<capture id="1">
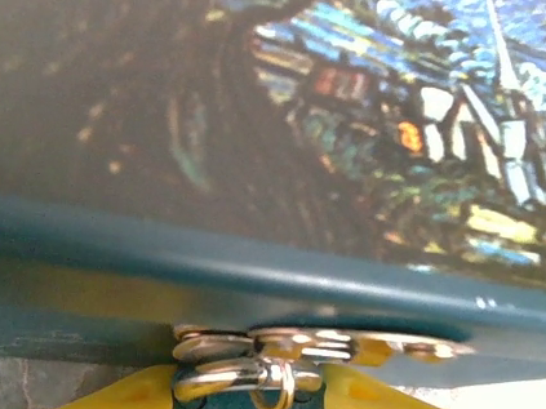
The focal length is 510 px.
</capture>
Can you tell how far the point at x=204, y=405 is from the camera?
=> Along the camera's viewing axis, the point at x=204, y=405 is 81 mm out.
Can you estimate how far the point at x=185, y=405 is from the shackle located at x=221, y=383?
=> distance from the shackle located at x=221, y=383 to the point at x=185, y=405 is roughly 13 mm
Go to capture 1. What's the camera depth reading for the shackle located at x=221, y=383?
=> The depth at the shackle located at x=221, y=383 is 73 mm.
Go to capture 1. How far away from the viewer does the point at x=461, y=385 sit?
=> The distance from the camera to the point at x=461, y=385 comes out to 123 mm.
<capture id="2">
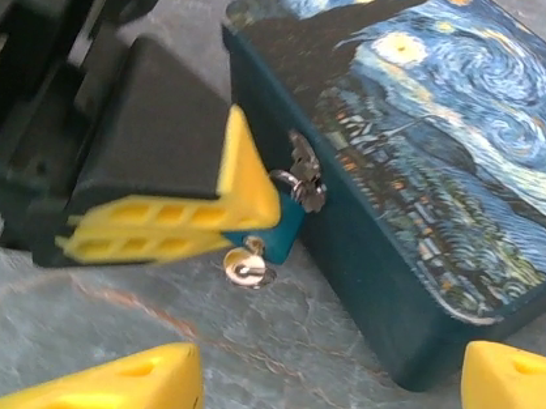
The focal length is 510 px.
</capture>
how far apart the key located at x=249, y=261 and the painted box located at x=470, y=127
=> Going straight from the key located at x=249, y=261 to the painted box located at x=470, y=127 covers 96 mm.
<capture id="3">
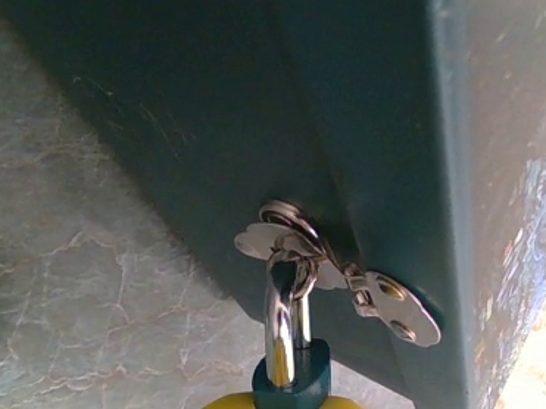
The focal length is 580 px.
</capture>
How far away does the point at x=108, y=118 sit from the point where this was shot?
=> Looking through the camera, the point at x=108, y=118 is about 102 mm away.
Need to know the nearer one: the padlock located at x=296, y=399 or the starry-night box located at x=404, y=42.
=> Weighing the padlock located at x=296, y=399 against the starry-night box located at x=404, y=42 for camera distance, the nearer is the starry-night box.
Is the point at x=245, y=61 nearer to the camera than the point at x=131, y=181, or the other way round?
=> Of the point at x=131, y=181 and the point at x=245, y=61, the camera is closer to the point at x=245, y=61.
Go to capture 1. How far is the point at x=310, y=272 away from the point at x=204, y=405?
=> The direct distance between the point at x=310, y=272 and the point at x=204, y=405 works out to 39 mm.
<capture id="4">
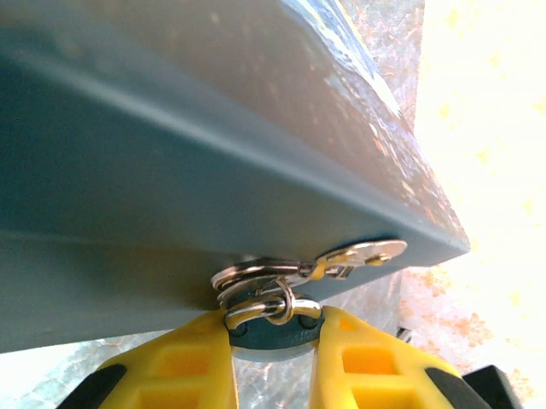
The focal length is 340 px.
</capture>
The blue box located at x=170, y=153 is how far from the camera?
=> The estimated depth of the blue box located at x=170, y=153 from the camera is 35 mm.
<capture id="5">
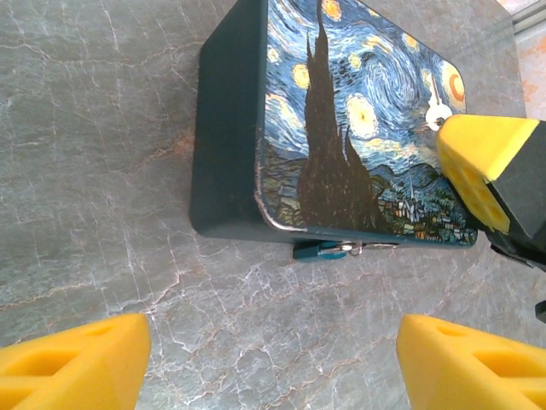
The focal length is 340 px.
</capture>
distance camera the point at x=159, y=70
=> In this image, the depth of the point at x=159, y=70 is roughly 188 mm.
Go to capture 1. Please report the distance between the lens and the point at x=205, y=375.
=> Measured from the camera, the point at x=205, y=375 is 73 mm away.
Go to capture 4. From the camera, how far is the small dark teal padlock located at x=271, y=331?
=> The z-distance from the camera to the small dark teal padlock located at x=271, y=331 is 79 mm.
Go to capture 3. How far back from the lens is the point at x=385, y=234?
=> The z-distance from the camera to the point at x=385, y=234 is 76 mm.
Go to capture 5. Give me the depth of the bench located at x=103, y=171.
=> In camera coordinates, the bench located at x=103, y=171 has a depth of 164 mm.
